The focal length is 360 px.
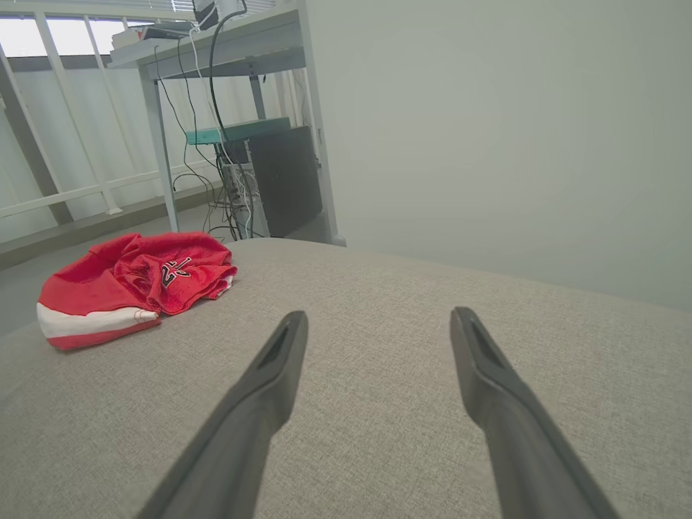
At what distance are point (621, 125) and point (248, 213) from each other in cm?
145.8

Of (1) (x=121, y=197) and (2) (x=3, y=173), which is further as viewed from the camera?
(1) (x=121, y=197)

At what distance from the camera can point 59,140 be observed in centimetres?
196.6

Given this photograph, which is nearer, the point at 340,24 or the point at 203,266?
the point at 203,266

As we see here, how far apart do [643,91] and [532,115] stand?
15.3cm

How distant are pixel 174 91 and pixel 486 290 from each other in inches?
99.95

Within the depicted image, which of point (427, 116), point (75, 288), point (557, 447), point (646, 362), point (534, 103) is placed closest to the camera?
point (557, 447)

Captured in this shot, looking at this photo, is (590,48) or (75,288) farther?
(590,48)

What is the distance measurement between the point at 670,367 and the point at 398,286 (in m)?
0.244

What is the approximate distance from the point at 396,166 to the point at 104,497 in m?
0.721

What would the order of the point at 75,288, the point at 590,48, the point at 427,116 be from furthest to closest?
the point at 427,116
the point at 590,48
the point at 75,288

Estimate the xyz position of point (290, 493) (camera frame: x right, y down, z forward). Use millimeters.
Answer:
(-30, 127, 185)

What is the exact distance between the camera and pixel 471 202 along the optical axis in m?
0.705

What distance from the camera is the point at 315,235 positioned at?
1850mm

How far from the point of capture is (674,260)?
51.5cm

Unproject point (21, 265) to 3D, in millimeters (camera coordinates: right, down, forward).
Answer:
(-1617, 33, 1851)

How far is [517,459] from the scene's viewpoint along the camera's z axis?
59mm

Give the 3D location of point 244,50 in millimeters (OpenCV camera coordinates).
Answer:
(-273, -561, 1018)

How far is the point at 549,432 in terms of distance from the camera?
61 mm

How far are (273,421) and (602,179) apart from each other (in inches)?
25.82

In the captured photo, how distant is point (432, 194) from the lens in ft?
2.479

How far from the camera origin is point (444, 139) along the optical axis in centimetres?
69.6

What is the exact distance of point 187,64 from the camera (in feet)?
3.854
